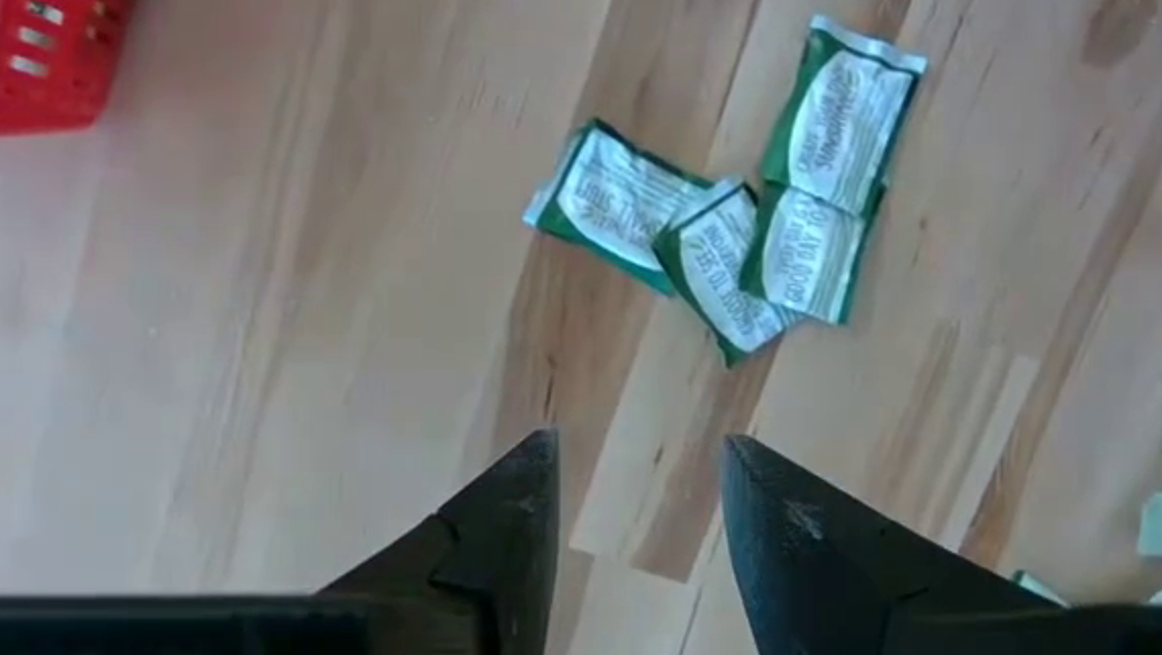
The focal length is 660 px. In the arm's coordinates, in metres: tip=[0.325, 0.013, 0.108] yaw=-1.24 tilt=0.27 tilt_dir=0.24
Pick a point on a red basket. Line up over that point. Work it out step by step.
Red basket: pixel (25, 33)
Going straight down, the gripper lands at: (613, 388)
Gap right in the image: about -0.145 m
Gap up in the image: about 0.093 m
Image right, in the arm's axes = (cos(yaw), sin(yaw)) = (cos(-1.24), sin(-1.24)) = (0.325, -0.946)
Image up, in the arm's axes = (-sin(yaw), cos(yaw)) = (0.946, 0.325)
Move = gap right * image right + gap up * image up = -0.145 * (0.325, -0.946) + 0.093 * (0.946, 0.325) = (0.041, 0.167) m
New position = tip + move = (0.325, 0.013) + (0.041, 0.167) = (0.366, 0.180) m
Length of the move = sqrt(0.041^2 + 0.167^2) = 0.172 m
Lined up already (within 0.02 m)? 0.172 >= 0.02, so no
